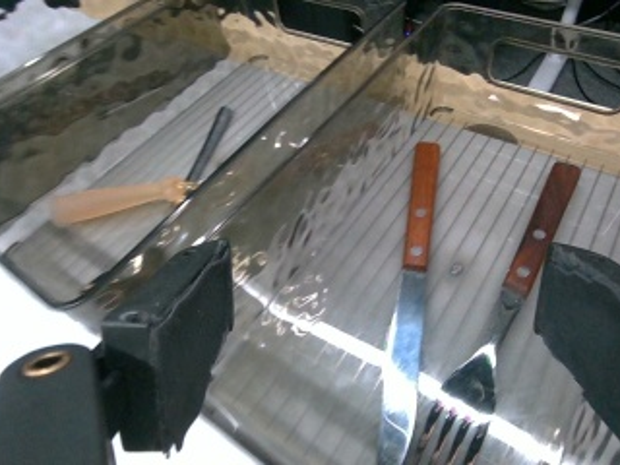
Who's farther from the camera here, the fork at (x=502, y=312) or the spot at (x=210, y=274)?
the fork at (x=502, y=312)
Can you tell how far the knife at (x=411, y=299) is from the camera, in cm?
roughly 21.5 cm
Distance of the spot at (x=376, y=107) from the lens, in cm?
roughly 23.5 cm
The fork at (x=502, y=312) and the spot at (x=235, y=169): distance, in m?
roughly 0.147 m
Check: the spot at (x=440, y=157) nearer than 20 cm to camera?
no
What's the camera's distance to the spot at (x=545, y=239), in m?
roughly 0.218 m
